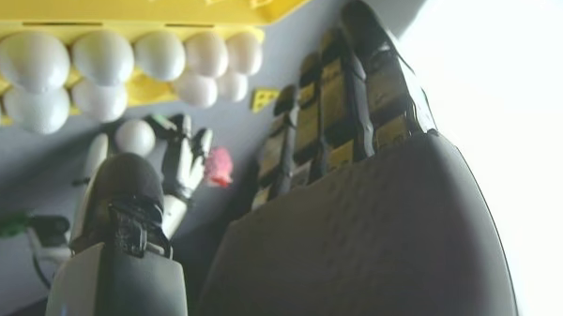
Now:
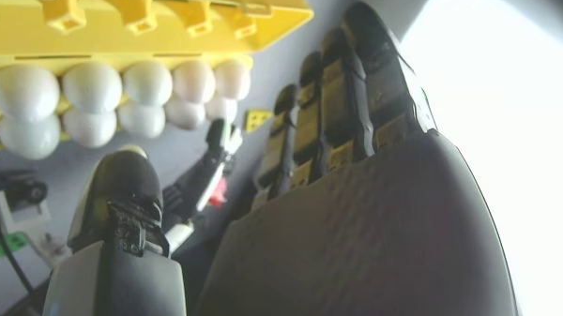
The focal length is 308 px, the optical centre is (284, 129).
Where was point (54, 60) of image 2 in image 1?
[64, 27]
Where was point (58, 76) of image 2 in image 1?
[68, 45]
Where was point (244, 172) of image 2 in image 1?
[251, 152]
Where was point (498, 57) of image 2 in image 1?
[519, 28]
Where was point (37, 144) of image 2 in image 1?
[46, 118]
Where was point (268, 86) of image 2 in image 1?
[277, 63]
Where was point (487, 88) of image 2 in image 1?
[505, 61]
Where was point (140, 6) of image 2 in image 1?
out of view
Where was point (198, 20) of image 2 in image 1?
out of view
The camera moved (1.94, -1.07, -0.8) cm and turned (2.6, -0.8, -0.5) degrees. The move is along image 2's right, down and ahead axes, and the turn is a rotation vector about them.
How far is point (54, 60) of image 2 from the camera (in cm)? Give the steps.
Match in image 1: (64, 27)
Lens distortion: small
Corrected for the turn = (64, 27) rotated by (-2.6, 0.8, 0.5) degrees = (74, 41)
Shift in x = 74 − 54 = 20 px
Pixels from centre = 74 − 284 = -210 px
Depth = (focal length × move right − pixels from centre × move ahead) / shift = (308 × 1.94 − (-210) × (-0.8)) / 20 = (597.52 − 168) / 20 = 429.52 / 20 = 21.5 cm
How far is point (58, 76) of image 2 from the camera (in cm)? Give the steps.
Match in image 1: (68, 45)
Lens distortion: small
Corrected for the turn = (68, 45) rotated by (-2.6, 0.8, 0.5) degrees = (77, 59)
Shift in x = 77 − 58 = 19 px
Pixels from centre = 77 − 284 = -207 px
Depth = (focal length × move right − pixels from centre × move ahead) / shift = (308 × 1.94 − (-207) × (-0.8)) / 19 = (597.52 − 165.6) / 19 = 431.92 / 19 = 22.7 cm
